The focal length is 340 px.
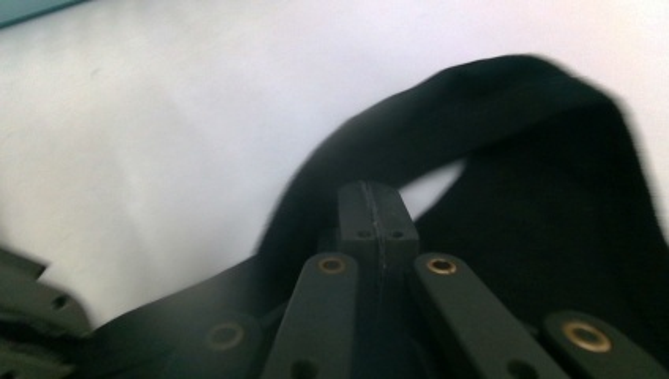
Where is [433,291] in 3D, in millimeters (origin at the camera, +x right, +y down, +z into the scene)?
(19, 19, 65)

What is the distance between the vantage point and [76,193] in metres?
0.123

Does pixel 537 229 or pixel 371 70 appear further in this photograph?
pixel 371 70

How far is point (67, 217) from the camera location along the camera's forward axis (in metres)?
0.118

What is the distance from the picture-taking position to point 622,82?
0.477ft

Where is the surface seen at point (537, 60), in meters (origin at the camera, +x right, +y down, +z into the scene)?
(0.078, -0.049, 0.130)

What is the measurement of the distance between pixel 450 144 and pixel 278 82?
0.078 metres

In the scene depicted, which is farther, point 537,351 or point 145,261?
point 145,261

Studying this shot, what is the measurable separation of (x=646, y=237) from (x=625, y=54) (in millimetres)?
109

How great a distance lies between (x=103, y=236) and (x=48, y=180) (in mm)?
36

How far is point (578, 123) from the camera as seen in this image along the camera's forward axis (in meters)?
0.111

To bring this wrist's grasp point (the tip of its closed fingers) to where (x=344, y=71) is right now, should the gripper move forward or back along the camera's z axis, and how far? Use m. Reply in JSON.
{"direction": "forward", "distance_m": 0.039}

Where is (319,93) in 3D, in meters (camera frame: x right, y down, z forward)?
(-0.006, -0.041, 0.145)

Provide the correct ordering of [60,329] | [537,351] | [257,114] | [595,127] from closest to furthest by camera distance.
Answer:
[537,351]
[60,329]
[595,127]
[257,114]

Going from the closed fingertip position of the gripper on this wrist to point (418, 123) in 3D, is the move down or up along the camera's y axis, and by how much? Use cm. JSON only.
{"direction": "up", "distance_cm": 3.2}

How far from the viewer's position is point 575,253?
94 mm

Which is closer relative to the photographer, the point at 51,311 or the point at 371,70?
the point at 51,311

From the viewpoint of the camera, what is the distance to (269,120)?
13.8cm

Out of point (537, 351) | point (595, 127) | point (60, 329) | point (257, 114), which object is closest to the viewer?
point (537, 351)

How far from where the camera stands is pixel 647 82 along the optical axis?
14.5cm

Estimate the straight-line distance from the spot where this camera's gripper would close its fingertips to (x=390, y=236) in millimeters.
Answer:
32

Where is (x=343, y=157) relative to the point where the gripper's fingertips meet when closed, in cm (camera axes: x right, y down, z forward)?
(-0.6, -1.9, 0.0)

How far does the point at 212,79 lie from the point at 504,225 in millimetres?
129

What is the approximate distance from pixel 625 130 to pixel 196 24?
0.183m

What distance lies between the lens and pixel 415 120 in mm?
122

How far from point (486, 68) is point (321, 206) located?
85 mm

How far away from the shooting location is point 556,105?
0.367ft
